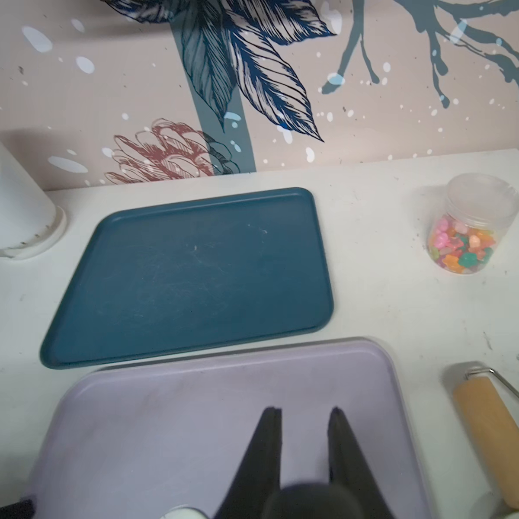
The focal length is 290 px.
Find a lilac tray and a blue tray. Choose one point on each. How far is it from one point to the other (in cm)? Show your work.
Lilac tray: pixel (152, 427), depth ≈ 31.4 cm
Blue tray: pixel (198, 274), depth ≈ 43.3 cm
Offset across the image ≈ 14.7 cm
Depth offset = 43.3 − 31.4 = 11.9 cm
Total distance = √(offset across the image² + depth offset²) = √(14.7² + 11.9²) = 18.9 cm
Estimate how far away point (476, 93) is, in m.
0.528
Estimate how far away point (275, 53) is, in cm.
47.2
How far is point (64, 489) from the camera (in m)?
0.286
